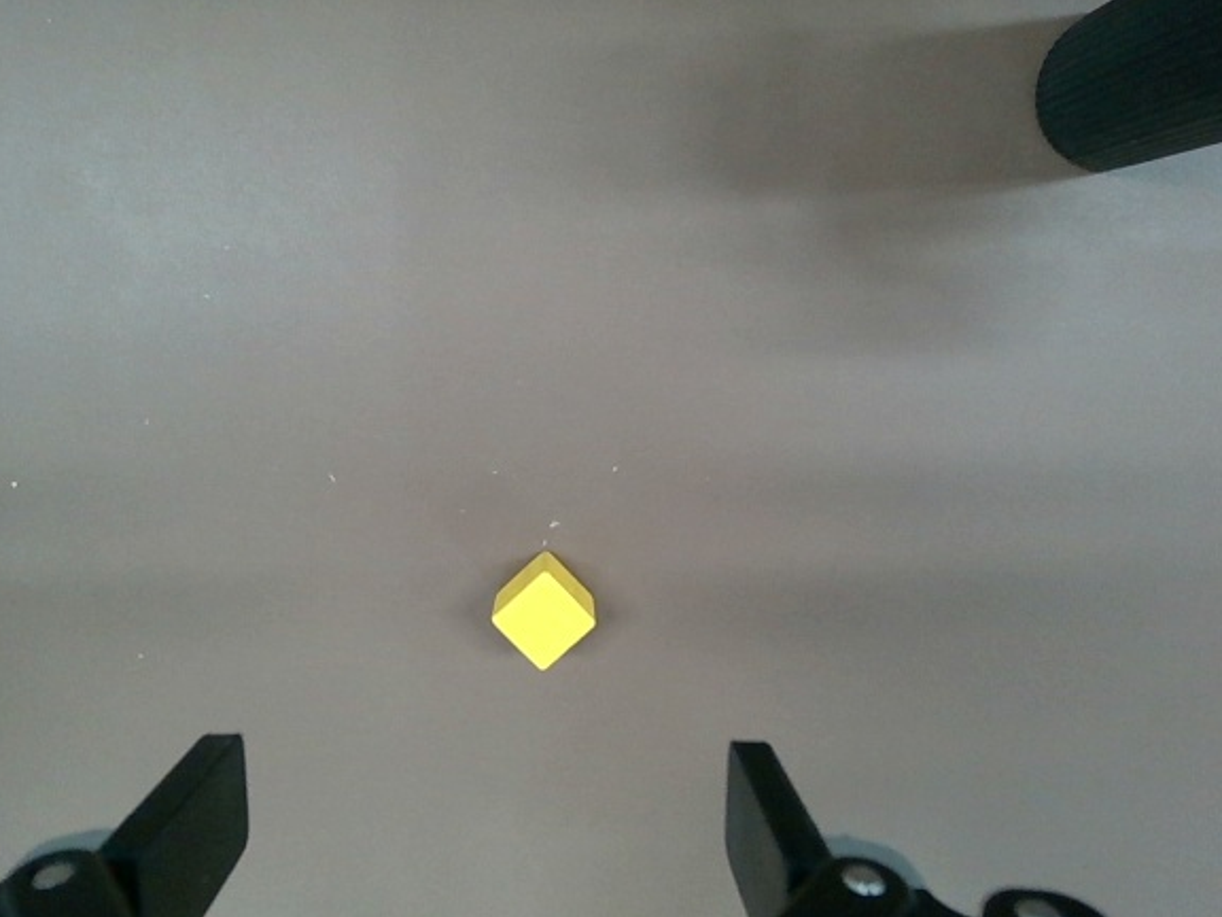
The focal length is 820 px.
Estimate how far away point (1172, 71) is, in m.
0.38
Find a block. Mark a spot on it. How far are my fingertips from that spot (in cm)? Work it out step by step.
Where the fingertips would meet: pixel (494, 760), depth ≈ 16.4 cm
Block: pixel (546, 612), depth ≈ 52.3 cm
Ahead = object depth − fingertip depth = 52.3 − 16.4 = 35.9 cm
Right of the fingertips ≈ 0.9 cm
Down from the fingertips ≈ 3.6 cm
Total distance = √(ahead² + right² + down²) = √(35.9² + 0.9² + 3.6²) = 36.1 cm
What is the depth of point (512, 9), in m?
0.51
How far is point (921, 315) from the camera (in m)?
0.54
